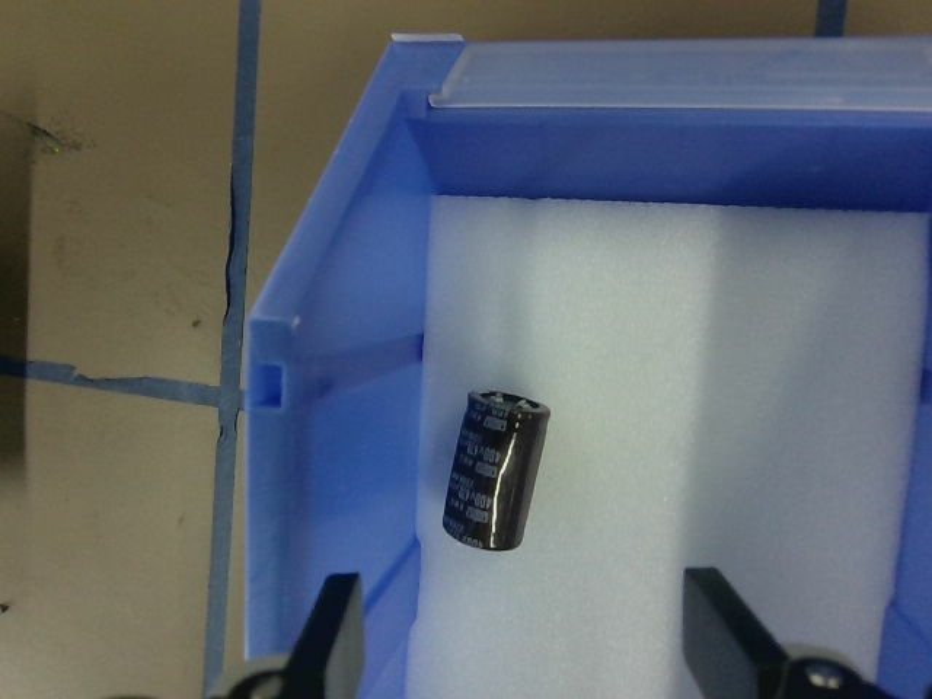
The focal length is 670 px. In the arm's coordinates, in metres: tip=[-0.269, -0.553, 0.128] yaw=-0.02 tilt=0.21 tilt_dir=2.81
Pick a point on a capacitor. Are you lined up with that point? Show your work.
Capacitor: at (500, 444)
Spot straight below the gripper: (556, 491)
Offset right in the image ≈ -0.016 m
Offset up in the image ≈ 0.024 m
Image right, in the arm's axes = (cos(yaw), sin(yaw)) = (cos(-0.02), sin(-0.02)) = (1.000, -0.020)
Image up, in the arm's axes = (-sin(yaw), cos(yaw)) = (0.020, 1.000)
Move = offset right · image right + offset up · image up = -0.016 · (1.000, -0.020) + 0.024 · (0.020, 1.000) = (-0.016, 0.024) m
Goal = tip + move = (-0.269, -0.553) + (-0.016, 0.024) = (-0.285, -0.529) m
Length of the move = √((-0.016)² + 0.024²) = 0.029 m
Lined up (within 0.02 m)? 0.029 ≥ 0.02, so no
